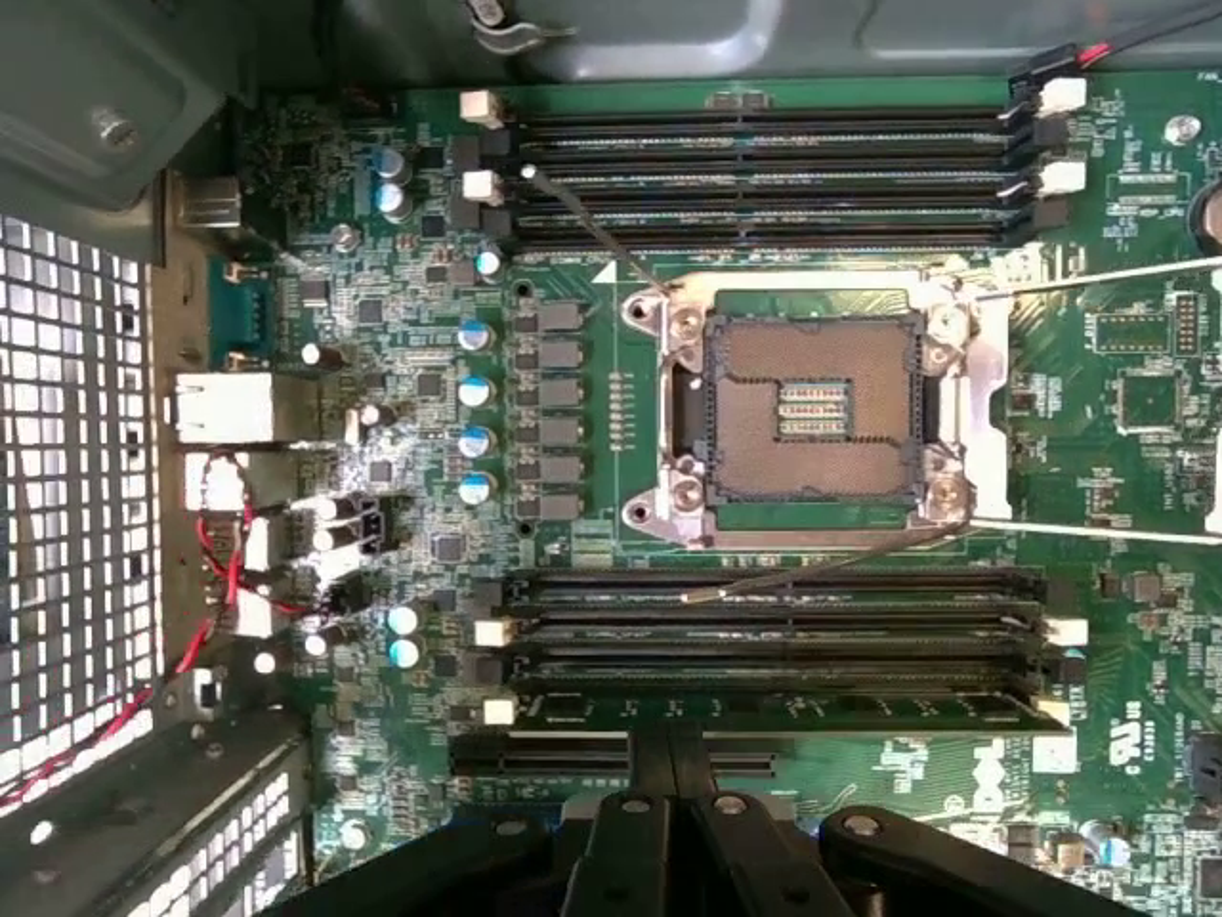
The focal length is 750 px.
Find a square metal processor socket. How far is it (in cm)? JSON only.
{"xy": [816, 396], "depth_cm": 20.6}
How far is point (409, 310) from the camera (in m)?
0.211
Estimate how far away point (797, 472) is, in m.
0.206
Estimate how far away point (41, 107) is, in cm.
13.0
